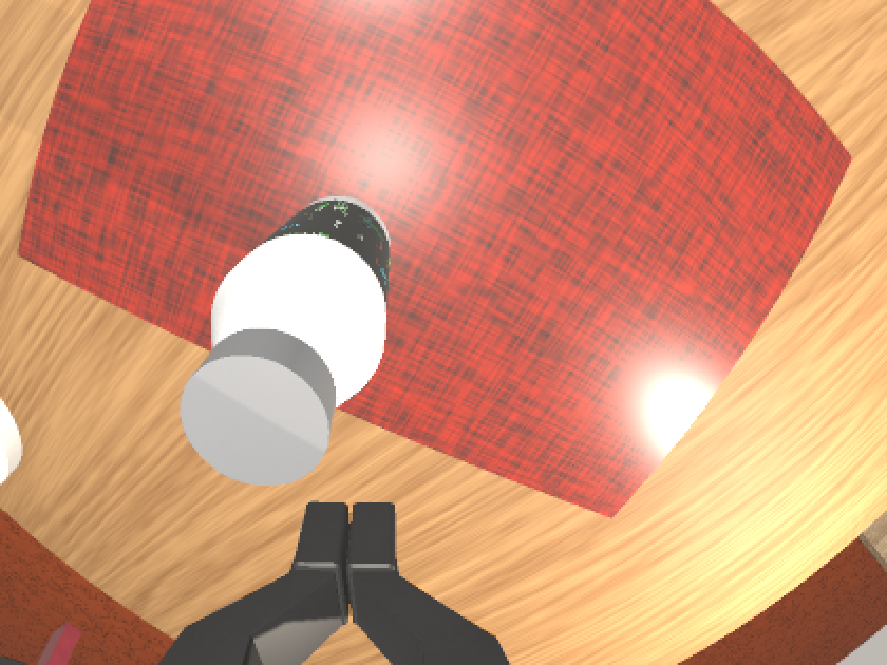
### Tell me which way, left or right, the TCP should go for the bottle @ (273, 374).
left

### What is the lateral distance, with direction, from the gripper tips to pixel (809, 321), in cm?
27.8 right

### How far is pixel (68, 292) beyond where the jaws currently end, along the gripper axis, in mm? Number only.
157

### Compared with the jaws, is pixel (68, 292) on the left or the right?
left

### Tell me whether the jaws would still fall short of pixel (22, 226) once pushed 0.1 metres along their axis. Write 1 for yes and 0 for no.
1

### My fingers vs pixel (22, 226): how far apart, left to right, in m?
0.202 left

